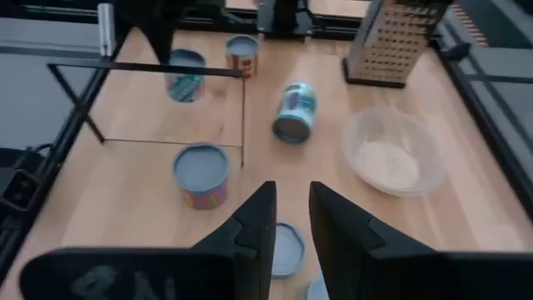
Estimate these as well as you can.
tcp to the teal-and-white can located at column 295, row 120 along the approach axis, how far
31.1 cm
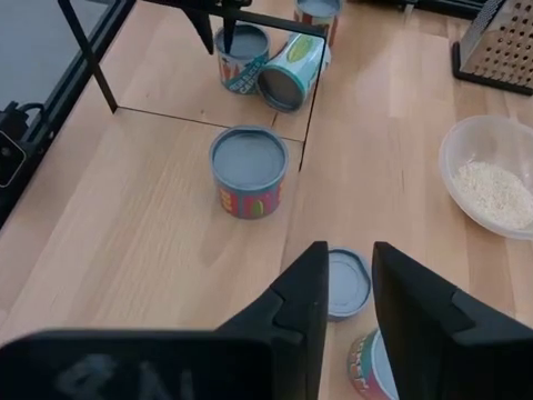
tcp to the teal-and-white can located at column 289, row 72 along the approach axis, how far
33.3 cm
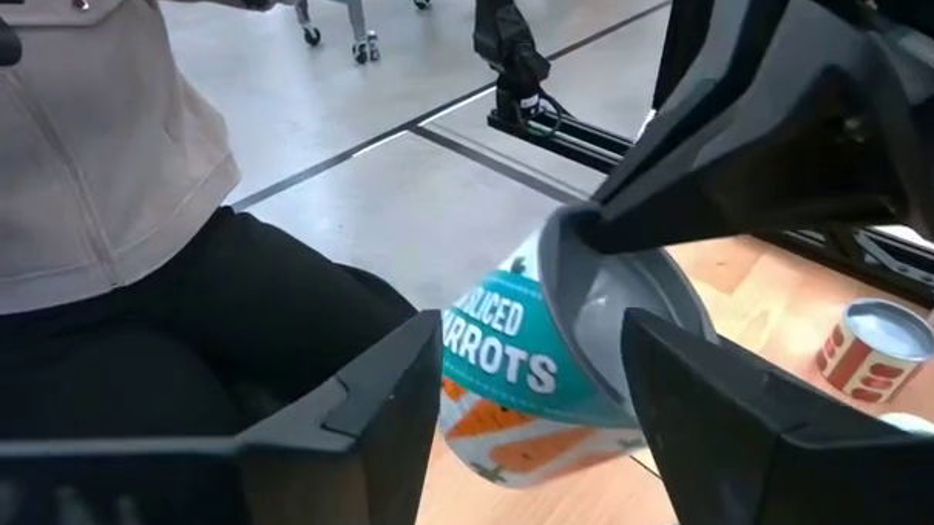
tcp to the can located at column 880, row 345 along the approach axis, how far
23.5 cm
